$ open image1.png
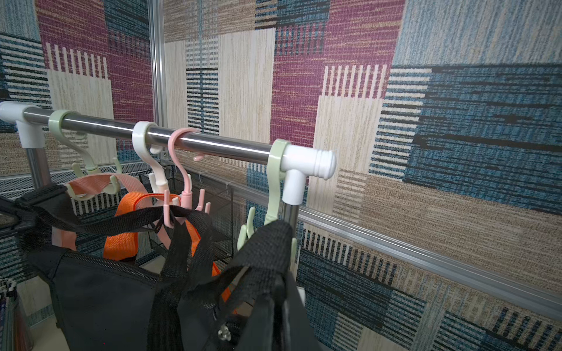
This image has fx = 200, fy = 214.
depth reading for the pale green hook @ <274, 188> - 21.6cm.
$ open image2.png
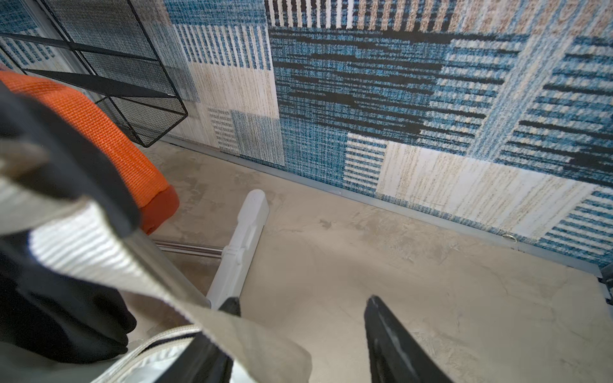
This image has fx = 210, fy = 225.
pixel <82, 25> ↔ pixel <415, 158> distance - 79.5cm.
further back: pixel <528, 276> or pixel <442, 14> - Pixel <528, 276>.
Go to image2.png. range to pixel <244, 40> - 36.4cm.
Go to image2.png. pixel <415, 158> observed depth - 35.8cm.
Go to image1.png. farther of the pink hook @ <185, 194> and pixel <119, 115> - Pixel <119, 115>.
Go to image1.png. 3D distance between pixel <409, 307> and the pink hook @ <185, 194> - 57.0cm.
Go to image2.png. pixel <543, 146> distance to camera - 27.0cm.
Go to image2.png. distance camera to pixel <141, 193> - 16.1cm.
